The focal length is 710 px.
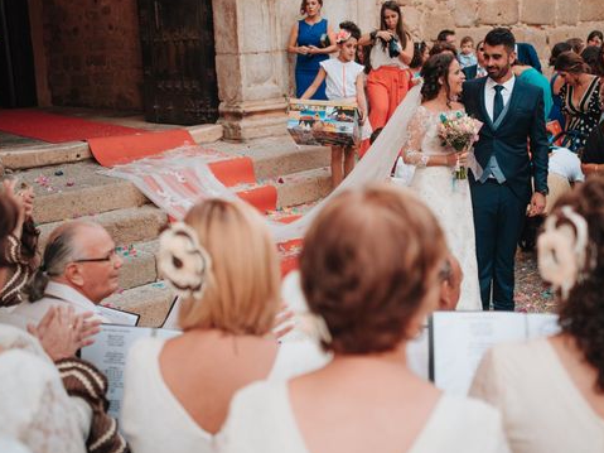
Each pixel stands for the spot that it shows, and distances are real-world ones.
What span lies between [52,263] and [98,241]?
191 millimetres

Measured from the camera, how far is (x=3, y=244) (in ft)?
5.80

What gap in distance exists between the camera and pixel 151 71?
26.6ft

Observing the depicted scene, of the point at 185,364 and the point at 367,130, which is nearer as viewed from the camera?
the point at 185,364

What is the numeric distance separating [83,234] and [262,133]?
460cm

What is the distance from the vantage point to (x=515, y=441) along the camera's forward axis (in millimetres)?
1563

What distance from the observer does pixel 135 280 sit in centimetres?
504

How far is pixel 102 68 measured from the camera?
10.4 m

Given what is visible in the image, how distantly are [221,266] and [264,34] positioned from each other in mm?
5783

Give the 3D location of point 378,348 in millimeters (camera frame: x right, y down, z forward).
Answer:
(151, 240, 1392)

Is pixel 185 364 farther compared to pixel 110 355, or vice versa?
pixel 110 355

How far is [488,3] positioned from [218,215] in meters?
9.09

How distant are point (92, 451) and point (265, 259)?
2.72 ft

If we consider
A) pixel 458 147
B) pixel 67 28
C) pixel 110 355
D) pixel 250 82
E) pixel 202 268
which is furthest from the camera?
pixel 67 28

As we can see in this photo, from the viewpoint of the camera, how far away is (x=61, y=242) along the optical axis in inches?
110

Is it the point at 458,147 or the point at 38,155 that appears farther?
the point at 38,155

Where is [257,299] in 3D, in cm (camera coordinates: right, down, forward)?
(-11, 18, 179)

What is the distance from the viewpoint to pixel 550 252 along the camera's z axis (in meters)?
1.60

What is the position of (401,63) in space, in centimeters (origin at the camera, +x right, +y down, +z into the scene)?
(96, -157, 677)

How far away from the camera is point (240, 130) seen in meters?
7.17

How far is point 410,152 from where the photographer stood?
4.87 m

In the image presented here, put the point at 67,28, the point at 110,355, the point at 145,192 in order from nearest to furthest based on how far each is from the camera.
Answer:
the point at 110,355 → the point at 145,192 → the point at 67,28

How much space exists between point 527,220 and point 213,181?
277 cm
